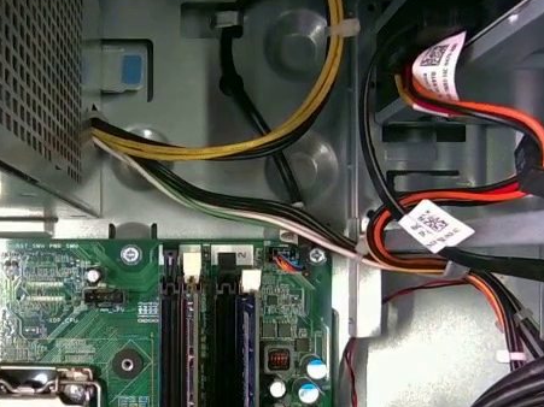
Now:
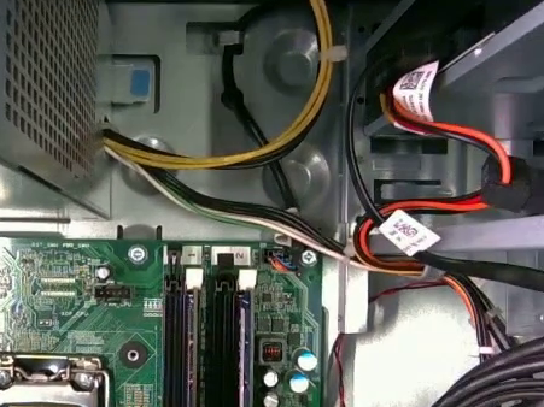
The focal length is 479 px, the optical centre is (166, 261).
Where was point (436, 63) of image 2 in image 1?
[462, 34]
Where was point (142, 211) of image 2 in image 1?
[136, 208]
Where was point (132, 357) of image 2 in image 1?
[126, 366]
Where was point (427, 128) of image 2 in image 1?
[452, 108]
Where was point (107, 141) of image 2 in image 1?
[96, 131]
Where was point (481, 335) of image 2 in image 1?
[511, 339]
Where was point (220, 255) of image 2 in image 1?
[220, 255]
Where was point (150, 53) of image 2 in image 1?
[142, 37]
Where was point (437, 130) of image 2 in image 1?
[463, 110]
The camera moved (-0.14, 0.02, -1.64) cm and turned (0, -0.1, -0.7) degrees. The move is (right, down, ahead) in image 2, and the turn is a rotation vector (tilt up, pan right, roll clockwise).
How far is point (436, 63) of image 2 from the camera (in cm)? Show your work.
In image 1: (462, 34)
Lens distortion: small
Without the rotation = (462, 34) rotated by (0, 0.1, 0.7) degrees = (466, 37)
Shift in x = 466 − 436 = 30 px
Pixels from centre = 466 − 166 = 300 px
Depth = (focal length × move right − pixels from centre × move ahead) / shift = (479 × (-0.14) − 300 × (-1.64)) / 30 = (-67.06 − (-492)) / 30 = 424.94 / 30 = 14.2 cm
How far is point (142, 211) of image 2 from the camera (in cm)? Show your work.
In image 1: (136, 208)
Lens distortion: small
Without the rotation = (136, 208) rotated by (0, 0.1, 0.7) degrees = (137, 208)
Shift in x = 137 − 142 = -5 px, too small to triangulate
Estimated depth ≈ 21.4 cm
